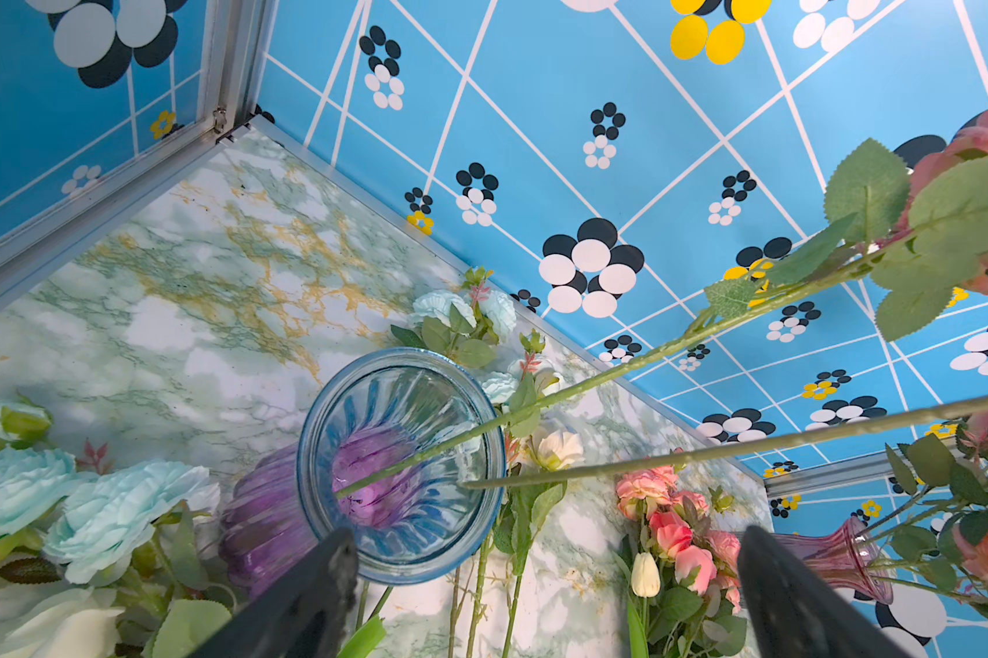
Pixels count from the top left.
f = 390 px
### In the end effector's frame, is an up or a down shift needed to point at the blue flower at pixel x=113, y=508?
You'd move down.

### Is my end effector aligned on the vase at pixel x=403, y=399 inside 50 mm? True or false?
False.

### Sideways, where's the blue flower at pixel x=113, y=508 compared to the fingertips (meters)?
Around 0.24 m to the left.

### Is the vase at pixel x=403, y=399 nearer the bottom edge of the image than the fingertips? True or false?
False.

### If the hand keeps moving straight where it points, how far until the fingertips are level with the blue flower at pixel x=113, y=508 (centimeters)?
Still 9 cm.

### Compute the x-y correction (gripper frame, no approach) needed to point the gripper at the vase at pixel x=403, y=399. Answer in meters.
Shift 0.08 m to the left and 0.04 m down.

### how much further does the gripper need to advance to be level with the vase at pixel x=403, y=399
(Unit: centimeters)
About 11 cm, forward only.

